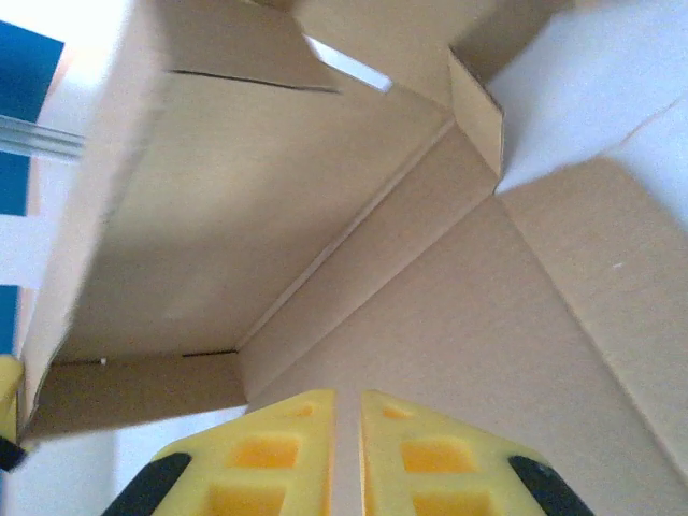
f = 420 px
Tell me the distance between the camera and the spot at pixel (380, 456). Use metres.
0.064
Let me check the distance from the spot at pixel (525, 208) to the spot at pixel (148, 217). Use metres.
0.171
Which one is farther, camera-wise: the spot at pixel (597, 387) or the spot at pixel (271, 188)?
spot at pixel (271, 188)
The spot at pixel (376, 428) or the spot at pixel (570, 161): which one is farther away from the camera?
spot at pixel (570, 161)
Determine whether the spot at pixel (525, 208) is positioned at a distance of less than 0.09 meters from the camera. Reply YES or NO.
NO
please estimate depth for the spot at pixel (148, 217)
Use metres.
0.191
